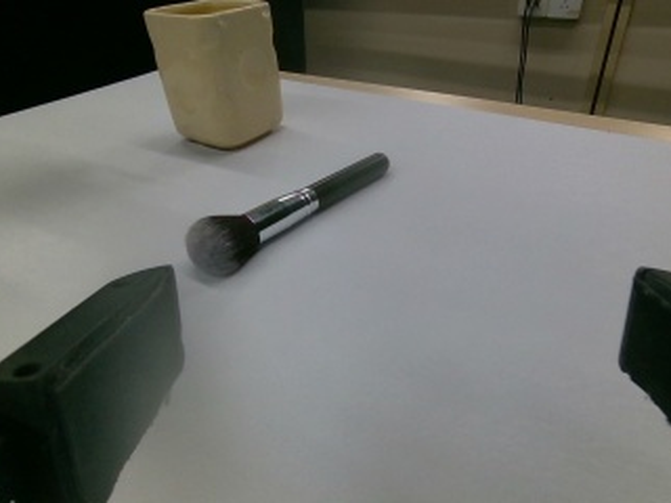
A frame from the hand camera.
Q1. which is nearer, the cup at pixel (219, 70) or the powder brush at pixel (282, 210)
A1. the powder brush

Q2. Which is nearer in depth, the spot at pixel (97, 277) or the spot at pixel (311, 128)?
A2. the spot at pixel (97, 277)

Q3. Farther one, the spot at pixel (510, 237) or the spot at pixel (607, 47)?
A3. the spot at pixel (607, 47)

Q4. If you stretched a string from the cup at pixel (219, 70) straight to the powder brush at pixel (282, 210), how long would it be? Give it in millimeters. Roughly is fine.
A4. 154 millimetres

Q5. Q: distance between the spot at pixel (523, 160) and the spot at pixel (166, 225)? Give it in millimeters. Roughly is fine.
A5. 268 millimetres

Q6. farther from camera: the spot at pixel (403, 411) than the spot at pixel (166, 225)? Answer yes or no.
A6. no

